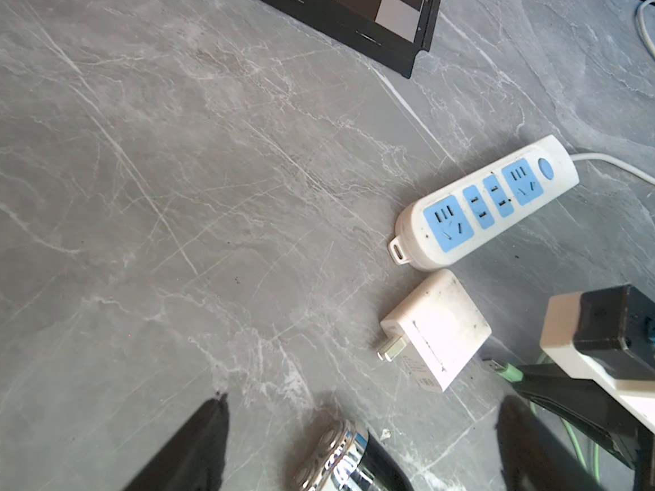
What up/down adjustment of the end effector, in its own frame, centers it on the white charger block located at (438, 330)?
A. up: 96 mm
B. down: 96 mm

B. down: 96 mm

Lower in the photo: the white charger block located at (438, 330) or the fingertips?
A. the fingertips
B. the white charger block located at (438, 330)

A. the fingertips

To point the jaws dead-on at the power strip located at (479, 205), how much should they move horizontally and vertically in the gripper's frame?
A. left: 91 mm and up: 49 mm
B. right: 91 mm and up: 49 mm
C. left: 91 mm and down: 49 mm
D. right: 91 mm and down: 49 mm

D. right: 91 mm and down: 49 mm

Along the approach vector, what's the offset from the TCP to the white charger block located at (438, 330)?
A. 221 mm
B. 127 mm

B. 127 mm

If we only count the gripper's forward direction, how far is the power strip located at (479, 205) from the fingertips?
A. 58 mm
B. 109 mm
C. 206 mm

C. 206 mm

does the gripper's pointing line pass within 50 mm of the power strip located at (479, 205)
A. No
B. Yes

A. No

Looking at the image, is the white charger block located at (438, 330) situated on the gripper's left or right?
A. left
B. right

B. right

